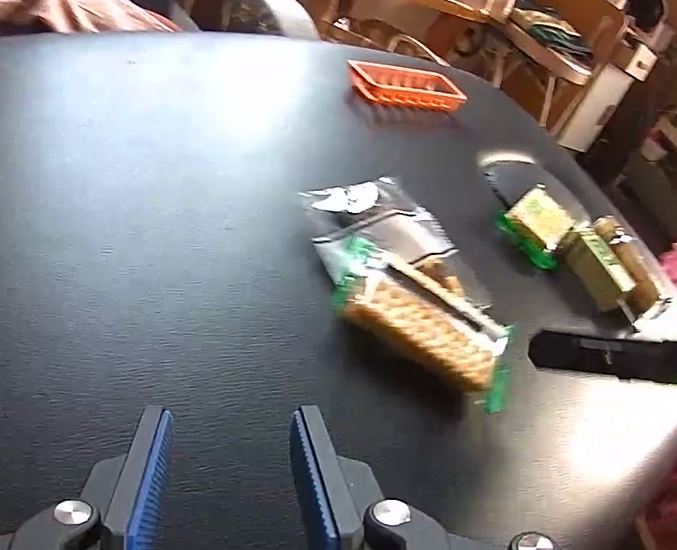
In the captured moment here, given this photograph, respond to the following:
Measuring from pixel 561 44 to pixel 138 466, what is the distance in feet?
5.981

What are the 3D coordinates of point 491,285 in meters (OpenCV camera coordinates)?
(0.113, 0.007, 0.346)

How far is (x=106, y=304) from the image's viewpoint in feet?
0.705

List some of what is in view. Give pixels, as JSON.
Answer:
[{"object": "orange plastic basket", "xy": [408, 85]}]

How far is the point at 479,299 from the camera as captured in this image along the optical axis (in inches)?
12.93

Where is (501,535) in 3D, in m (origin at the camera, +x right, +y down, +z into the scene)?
(0.091, 0.131, 0.219)

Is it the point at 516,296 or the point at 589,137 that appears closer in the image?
the point at 516,296

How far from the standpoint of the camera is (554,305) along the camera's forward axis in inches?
14.39

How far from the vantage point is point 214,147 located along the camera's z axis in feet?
1.072

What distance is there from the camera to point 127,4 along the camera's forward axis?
1.605 feet

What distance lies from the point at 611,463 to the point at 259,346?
25.5 centimetres

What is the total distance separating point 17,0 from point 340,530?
605 mm

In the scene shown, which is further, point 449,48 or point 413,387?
point 449,48

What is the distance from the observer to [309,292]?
0.892 ft

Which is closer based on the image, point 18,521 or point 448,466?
point 18,521

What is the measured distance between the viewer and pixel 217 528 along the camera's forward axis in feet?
0.562

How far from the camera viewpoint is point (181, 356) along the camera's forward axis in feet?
0.704

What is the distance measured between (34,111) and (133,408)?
0.777ft
